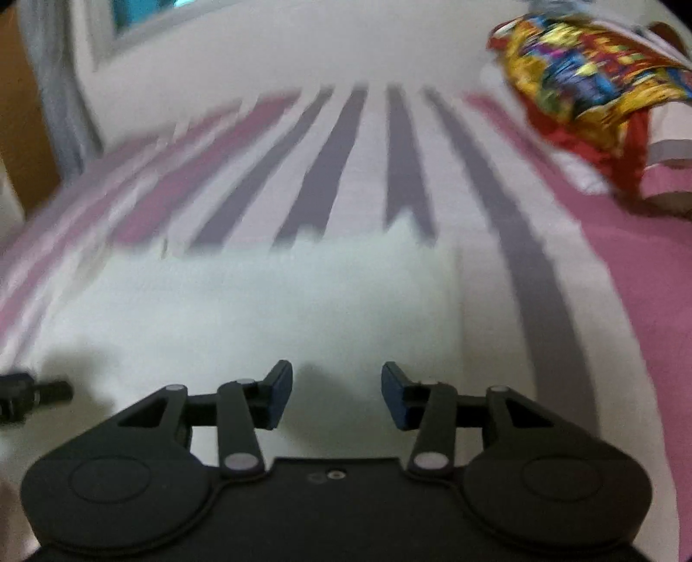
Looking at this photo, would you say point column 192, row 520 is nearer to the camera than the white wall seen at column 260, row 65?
yes
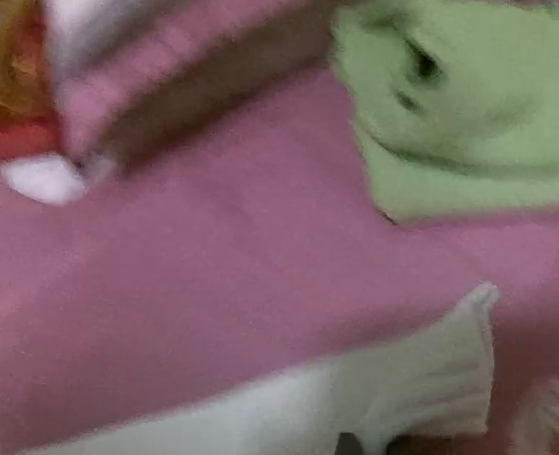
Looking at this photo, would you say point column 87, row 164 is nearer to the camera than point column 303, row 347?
no
